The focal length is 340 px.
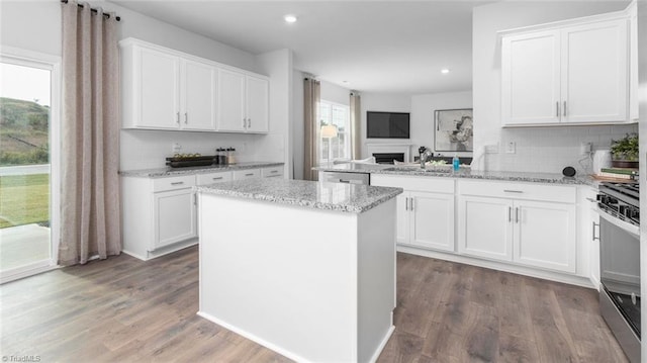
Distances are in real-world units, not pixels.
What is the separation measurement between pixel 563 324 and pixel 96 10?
4.64 metres

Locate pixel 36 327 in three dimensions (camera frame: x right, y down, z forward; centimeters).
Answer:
(-177, 90, 210)

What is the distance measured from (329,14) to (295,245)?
3031 mm

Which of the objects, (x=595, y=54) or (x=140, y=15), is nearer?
(x=595, y=54)

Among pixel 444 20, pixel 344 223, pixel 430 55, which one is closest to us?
pixel 344 223

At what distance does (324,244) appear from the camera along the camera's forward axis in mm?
1673

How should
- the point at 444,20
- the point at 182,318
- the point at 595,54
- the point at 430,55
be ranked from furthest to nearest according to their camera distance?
the point at 430,55, the point at 444,20, the point at 595,54, the point at 182,318

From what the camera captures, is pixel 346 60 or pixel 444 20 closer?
pixel 444 20

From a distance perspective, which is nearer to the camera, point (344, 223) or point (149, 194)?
point (344, 223)

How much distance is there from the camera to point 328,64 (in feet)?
19.6

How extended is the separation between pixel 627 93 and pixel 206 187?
3204mm

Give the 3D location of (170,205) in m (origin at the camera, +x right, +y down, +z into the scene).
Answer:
(-1.58, 0.25, 3.51)

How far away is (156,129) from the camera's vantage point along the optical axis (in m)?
3.77

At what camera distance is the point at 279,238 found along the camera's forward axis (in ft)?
6.02

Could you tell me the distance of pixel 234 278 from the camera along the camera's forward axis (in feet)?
6.73

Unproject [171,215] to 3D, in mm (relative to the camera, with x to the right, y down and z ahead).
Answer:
(-1579, 357, 3527)

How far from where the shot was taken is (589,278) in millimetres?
2639

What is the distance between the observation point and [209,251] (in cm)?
216

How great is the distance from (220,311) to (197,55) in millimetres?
3550

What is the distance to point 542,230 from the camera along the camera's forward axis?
2.81 metres

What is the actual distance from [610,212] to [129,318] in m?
3.03

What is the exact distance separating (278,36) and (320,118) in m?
3.10

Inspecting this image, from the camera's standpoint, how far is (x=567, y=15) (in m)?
3.16
